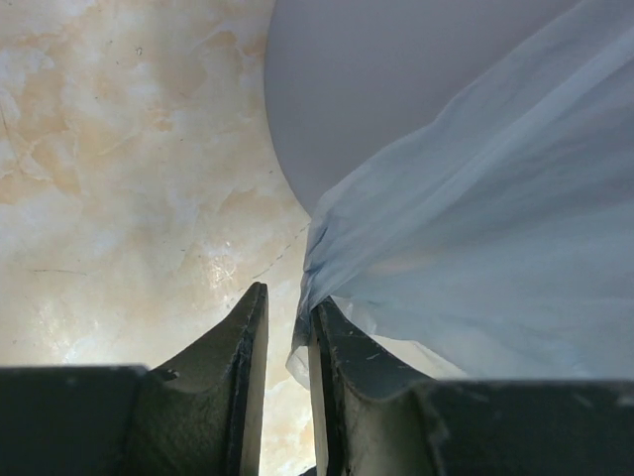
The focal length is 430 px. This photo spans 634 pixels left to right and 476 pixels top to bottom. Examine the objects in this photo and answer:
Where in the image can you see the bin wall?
[375, 89]

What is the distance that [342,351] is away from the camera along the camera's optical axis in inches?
3.63

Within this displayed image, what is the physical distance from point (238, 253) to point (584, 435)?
18.3 centimetres

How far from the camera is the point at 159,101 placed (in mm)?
170

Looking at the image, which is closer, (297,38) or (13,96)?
(13,96)

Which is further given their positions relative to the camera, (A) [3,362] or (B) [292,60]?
(B) [292,60]

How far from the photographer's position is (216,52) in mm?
180

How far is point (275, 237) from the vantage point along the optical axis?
8.62 inches

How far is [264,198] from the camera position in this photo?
210 mm

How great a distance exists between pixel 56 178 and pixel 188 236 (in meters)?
0.058

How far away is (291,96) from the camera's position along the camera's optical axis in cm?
20.1

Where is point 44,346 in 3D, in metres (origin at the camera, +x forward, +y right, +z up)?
(0.162, -0.109, -0.043)

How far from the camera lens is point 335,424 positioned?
9.2 cm

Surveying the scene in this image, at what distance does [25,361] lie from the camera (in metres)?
0.159

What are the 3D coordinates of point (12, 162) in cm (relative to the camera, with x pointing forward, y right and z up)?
(14.4, -10.9, 2.7)

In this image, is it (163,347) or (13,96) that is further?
(163,347)

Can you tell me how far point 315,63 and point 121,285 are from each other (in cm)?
13.1

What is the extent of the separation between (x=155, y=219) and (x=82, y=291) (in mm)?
41
